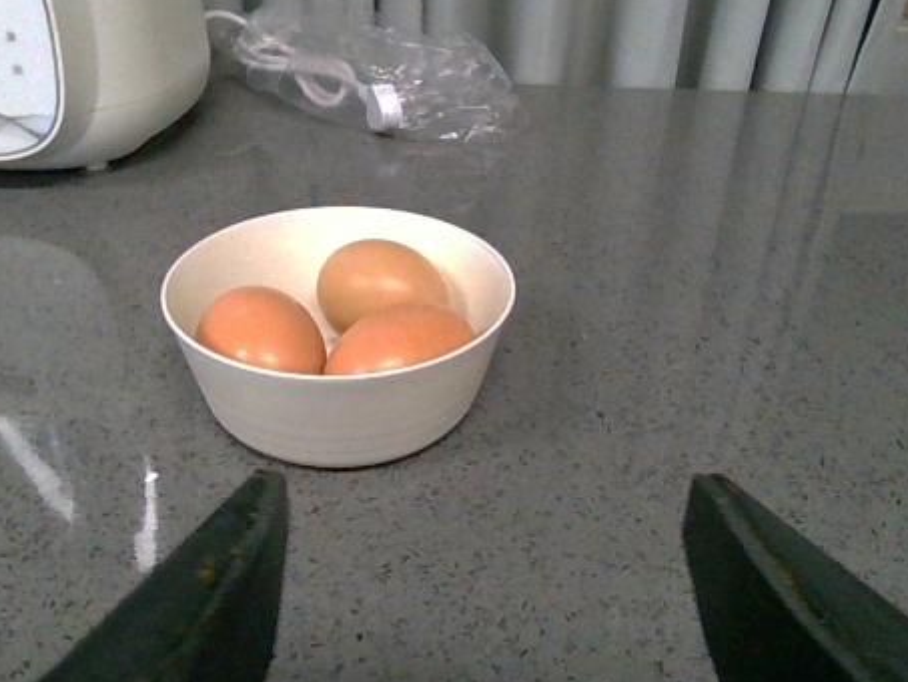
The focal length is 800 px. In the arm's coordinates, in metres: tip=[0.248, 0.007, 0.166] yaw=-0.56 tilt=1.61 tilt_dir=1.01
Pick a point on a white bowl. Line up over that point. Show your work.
White bowl: at (311, 420)
Spot straight below the gripper: below the image
Offset right in the image: about -0.037 m
Offset up in the image: about 0.114 m
Image right, in the arm's axes = (cos(yaw), sin(yaw)) = (cos(-0.56), sin(-0.56)) = (0.847, -0.531)
Image up, in the arm's axes = (-sin(yaw), cos(yaw)) = (0.531, 0.847)
Move = offset right * image right + offset up * image up = -0.037 * (0.847, -0.531) + 0.114 * (0.531, 0.847) = (0.029, 0.116) m
Goal = tip + move = (0.248, 0.007) + (0.029, 0.116) = (0.277, 0.123) m
Distance to move = sqrt(0.029^2 + 0.116^2) = 0.120 m
Already lined up (within 0.02 m)? 0.120 >= 0.02, so no
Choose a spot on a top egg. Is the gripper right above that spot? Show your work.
Top egg: at (369, 275)
Spot straight below the gripper: below the image
Offset right in the image: about -0.023 m
Offset up in the image: about 0.182 m
Image right, in the arm's axes = (cos(yaw), sin(yaw)) = (cos(-0.56), sin(-0.56)) = (0.847, -0.531)
Image up, in the arm's axes = (-sin(yaw), cos(yaw)) = (0.531, 0.847)
Move = offset right * image right + offset up * image up = -0.023 * (0.847, -0.531) + 0.182 * (0.531, 0.847) = (0.077, 0.166) m
Goal = tip + move = (0.248, 0.007) + (0.077, 0.166) = (0.325, 0.173) m
Distance to move = sqrt(0.077^2 + 0.166^2) = 0.183 m
Lined up (within 0.02 m)? 0.183 >= 0.02, so no
